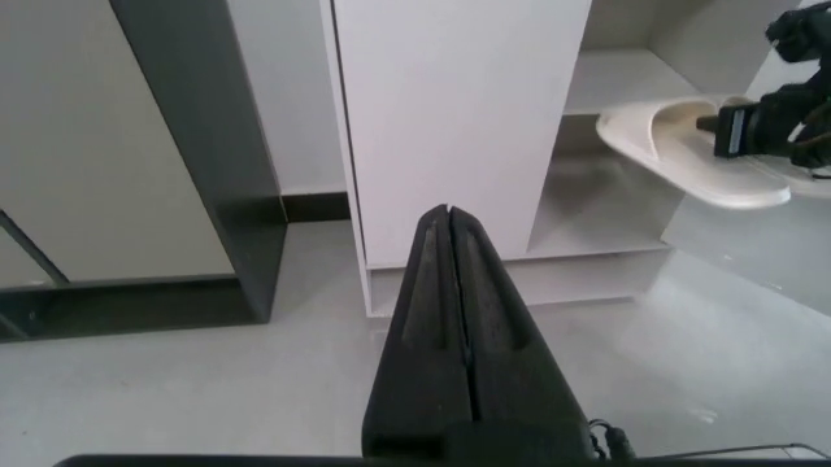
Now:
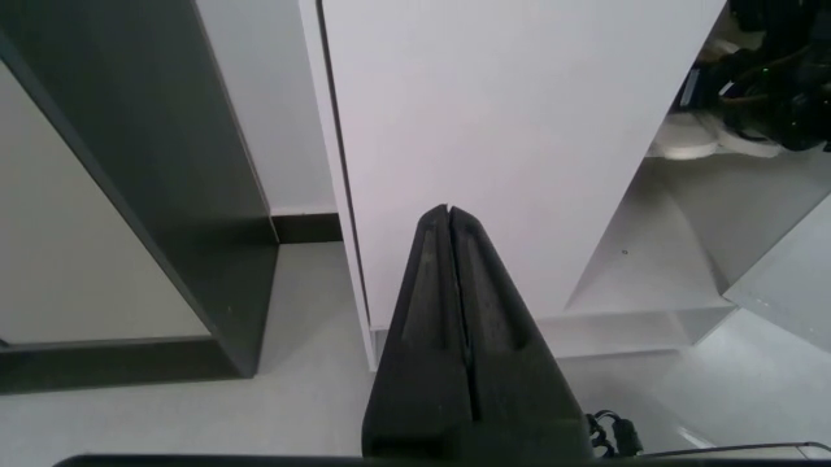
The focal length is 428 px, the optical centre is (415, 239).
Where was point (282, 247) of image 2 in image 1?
[290, 225]
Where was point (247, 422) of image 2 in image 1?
[262, 360]
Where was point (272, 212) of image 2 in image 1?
[282, 192]
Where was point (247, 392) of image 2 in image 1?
[261, 337]
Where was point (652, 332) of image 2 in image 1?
[610, 282]
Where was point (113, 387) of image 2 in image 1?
[146, 335]
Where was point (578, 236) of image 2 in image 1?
[528, 175]
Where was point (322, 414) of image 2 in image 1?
[326, 353]
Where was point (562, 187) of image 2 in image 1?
[509, 129]
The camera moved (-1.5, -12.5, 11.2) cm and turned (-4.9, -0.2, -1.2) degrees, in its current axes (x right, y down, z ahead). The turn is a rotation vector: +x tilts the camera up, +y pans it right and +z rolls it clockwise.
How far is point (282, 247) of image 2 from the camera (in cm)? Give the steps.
Same point in image 1: (290, 225)
Lens distortion: small
Without the rotation = (290, 225) rotated by (4.9, 0.2, 1.2) degrees = (291, 186)
Parallax in y = 186 - 247 = -61 px
Pixels from centre = 186 - 239 = -53 px
Depth = (focal length * move down - pixels from centre * move ahead) / parallax = (428 * (-12.5) - (-53) * 11.2) / (-61) = (-5350 - (-593.6)) / (-61) = -4756.4 / (-61) = 78.0 cm
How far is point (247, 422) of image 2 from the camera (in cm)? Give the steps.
Same point in image 1: (262, 360)
Lens distortion: small
Without the rotation = (262, 360) rotated by (4.9, 0.2, 1.2) degrees = (265, 318)
Parallax in y = 318 - 422 = -104 px
Pixels from centre = 318 - 239 = 79 px
Depth = (focal length * move down - pixels from centre * move ahead) / parallax = (428 * (-12.5) - 79 * 11.2) / (-104) = (-5350 - 884.8) / (-104) = -6234.8 / (-104) = 60.0 cm
